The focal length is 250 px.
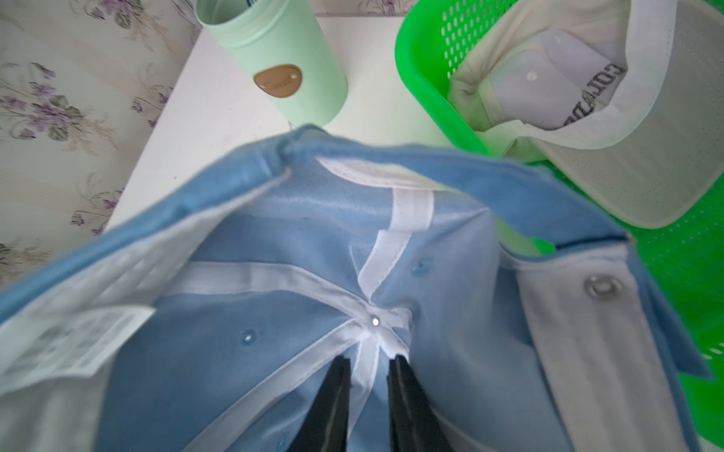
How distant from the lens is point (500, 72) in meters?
0.248

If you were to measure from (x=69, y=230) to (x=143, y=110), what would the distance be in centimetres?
25.0

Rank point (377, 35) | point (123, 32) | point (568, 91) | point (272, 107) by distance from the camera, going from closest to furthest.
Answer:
point (568, 91) < point (377, 35) < point (272, 107) < point (123, 32)

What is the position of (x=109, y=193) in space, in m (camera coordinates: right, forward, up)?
(-0.507, 0.503, 0.058)

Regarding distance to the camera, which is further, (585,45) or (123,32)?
(123,32)

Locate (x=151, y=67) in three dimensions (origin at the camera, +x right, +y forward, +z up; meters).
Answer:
(-0.428, 0.509, 0.295)

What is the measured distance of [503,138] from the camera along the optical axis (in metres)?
0.218

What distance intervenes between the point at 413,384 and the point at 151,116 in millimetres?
694

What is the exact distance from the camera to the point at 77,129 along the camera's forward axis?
17.43 inches

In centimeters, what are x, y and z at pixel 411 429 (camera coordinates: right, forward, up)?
(1.2, 6.3, -4.8)

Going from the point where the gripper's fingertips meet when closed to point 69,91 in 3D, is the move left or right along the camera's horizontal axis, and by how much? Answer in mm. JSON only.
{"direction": "left", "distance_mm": 494}

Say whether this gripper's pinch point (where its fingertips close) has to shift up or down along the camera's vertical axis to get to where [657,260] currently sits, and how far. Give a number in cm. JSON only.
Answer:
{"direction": "up", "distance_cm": 2.2}

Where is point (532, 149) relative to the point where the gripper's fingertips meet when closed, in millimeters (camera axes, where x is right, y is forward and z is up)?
(140, 118, 109)

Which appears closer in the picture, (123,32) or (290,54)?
(290,54)

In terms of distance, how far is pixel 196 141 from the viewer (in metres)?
0.447

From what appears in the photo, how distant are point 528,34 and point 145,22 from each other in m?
0.653

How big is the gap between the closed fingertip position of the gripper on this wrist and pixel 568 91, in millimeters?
276

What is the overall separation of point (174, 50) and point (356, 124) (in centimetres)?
48.3

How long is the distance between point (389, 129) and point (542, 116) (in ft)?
0.544

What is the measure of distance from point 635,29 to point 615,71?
3.4 centimetres

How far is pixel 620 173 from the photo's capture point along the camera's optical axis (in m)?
0.210

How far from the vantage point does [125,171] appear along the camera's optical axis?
516 millimetres

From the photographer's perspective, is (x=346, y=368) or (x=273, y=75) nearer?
(x=346, y=368)

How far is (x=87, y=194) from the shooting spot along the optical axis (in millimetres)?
475

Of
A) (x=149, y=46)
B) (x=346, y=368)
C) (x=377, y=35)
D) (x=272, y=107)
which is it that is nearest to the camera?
(x=346, y=368)

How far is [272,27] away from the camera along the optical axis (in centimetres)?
24.2

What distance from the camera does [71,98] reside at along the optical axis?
1.401 ft
